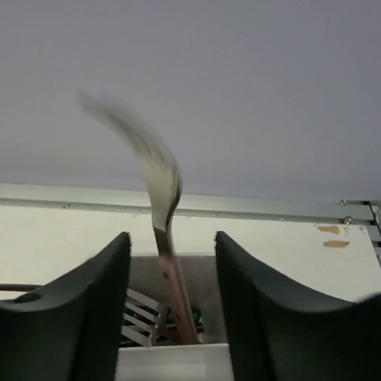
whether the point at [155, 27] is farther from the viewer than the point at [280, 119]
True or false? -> False
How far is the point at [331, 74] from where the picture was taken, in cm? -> Approximately 25.5 centimeters
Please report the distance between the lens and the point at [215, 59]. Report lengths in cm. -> Approximately 24.1 centimeters
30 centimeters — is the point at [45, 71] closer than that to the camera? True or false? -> True
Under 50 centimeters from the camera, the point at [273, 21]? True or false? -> True
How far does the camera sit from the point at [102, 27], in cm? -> Approximately 21.5 centimeters
